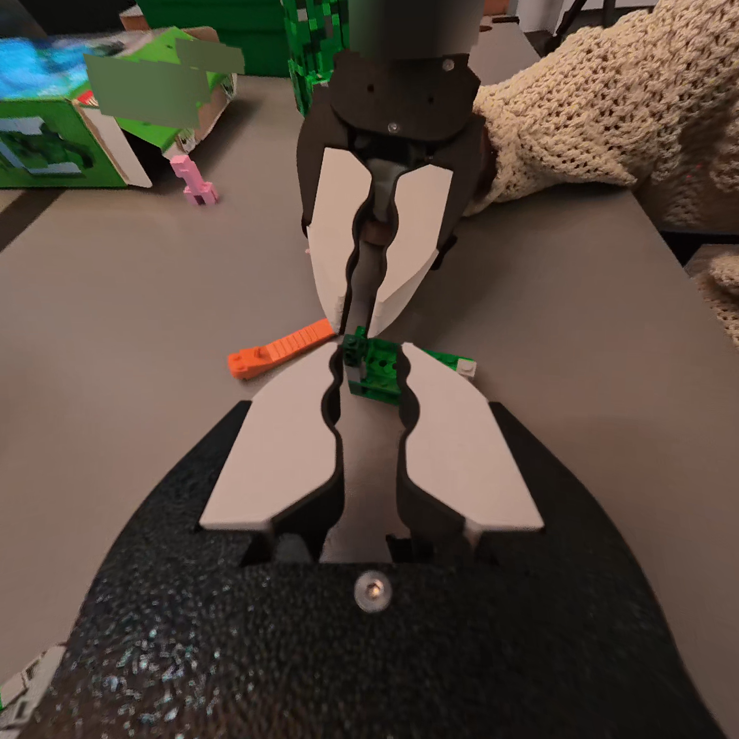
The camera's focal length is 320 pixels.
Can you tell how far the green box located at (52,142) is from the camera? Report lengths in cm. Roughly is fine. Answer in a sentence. The camera's distance to the green box located at (52,142) comes out to 30cm.
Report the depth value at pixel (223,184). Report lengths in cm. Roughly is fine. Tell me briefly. The distance between the lens and pixel (223,184) is 33cm.
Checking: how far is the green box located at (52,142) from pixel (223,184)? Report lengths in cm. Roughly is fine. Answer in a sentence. A straight line from the green box located at (52,142) to pixel (223,184) would be 15cm long.
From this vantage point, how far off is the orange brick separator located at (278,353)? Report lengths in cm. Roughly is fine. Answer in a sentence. Measured from the camera, the orange brick separator located at (278,353) is 20cm away.
